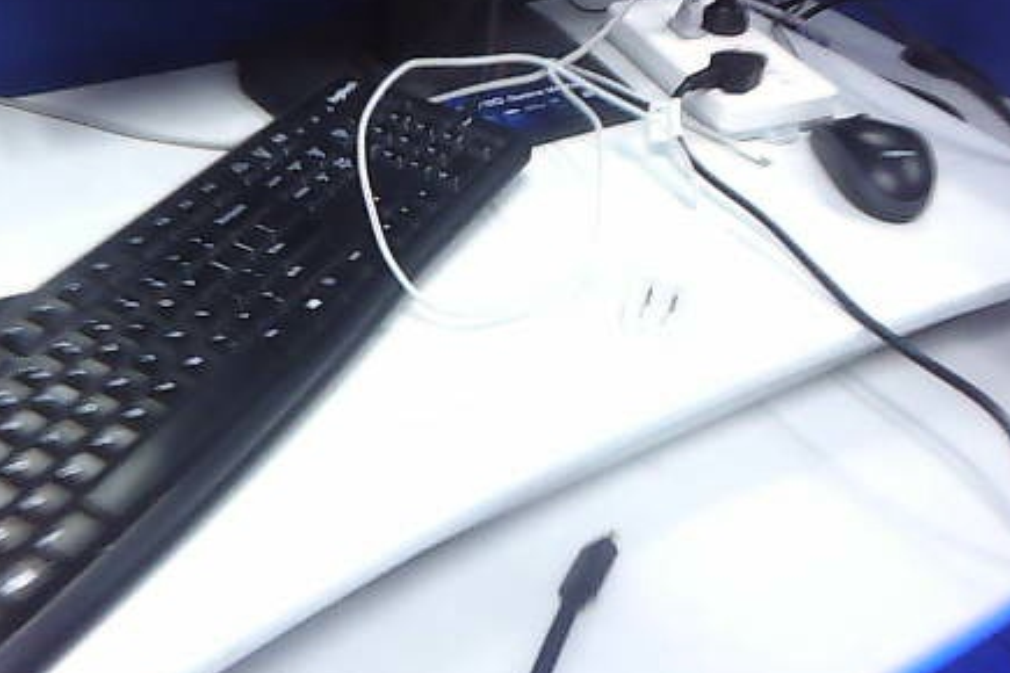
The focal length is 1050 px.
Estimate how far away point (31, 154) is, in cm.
65.2
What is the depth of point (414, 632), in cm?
46.5
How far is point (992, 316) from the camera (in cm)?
66.1
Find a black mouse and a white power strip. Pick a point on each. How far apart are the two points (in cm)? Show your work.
Black mouse: at (881, 165), depth ≈ 65.5 cm
White power strip: at (795, 96), depth ≈ 72.0 cm
Gap across the image ≈ 6.2 cm
Depth gap = 72.0 - 65.5 = 6.5 cm
Straight-line distance = √(gap across the image² + depth gap²) = √(6.2² + 6.5²) = 9.0 cm
